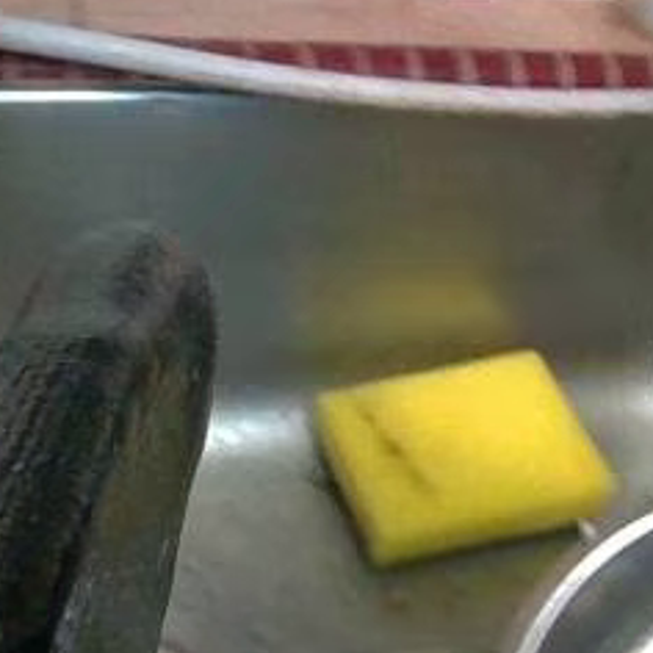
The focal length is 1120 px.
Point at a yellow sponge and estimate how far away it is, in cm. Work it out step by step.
Position in the image: (463, 455)
Edges: (339, 482), (583, 429)
Apparent size = sqrt((583 - 339)^2 + (482 - 429)^2) = 250 px
Real size: about 9.3 cm
Depth = focal length * real size / apparent size = 1120 * 9.3 / 250 = 41.7 cm
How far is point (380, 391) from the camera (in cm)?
41.2
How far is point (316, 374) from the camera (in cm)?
41.5
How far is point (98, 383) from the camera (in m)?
0.07
